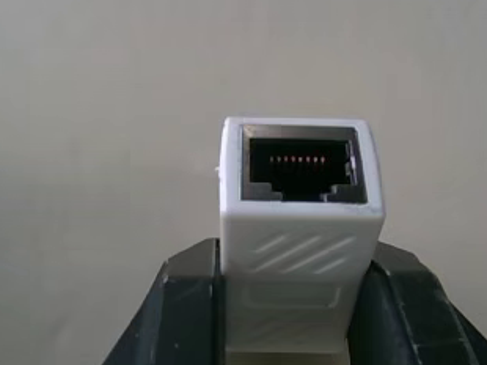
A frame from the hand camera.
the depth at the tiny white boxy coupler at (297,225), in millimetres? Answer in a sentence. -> Seen from the camera, the tiny white boxy coupler at (297,225) lies at a depth of 78 millimetres.
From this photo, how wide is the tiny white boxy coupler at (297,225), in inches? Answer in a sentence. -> A gripper closing on the tiny white boxy coupler at (297,225) needs an opening of about 0.8 inches.
